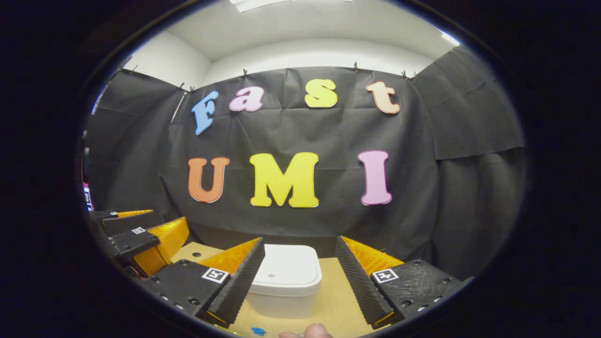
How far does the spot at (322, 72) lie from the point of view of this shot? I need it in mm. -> About 776 millimetres.
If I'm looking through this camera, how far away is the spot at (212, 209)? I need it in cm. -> 73.2 centimetres or so.
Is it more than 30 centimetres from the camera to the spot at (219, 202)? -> Yes.
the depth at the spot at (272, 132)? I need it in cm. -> The camera is 77.8 centimetres from the spot at (272, 132).
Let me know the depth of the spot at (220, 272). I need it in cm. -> It's about 6.4 centimetres away.
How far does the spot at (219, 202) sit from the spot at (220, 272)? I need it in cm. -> Estimated: 79.6 centimetres.
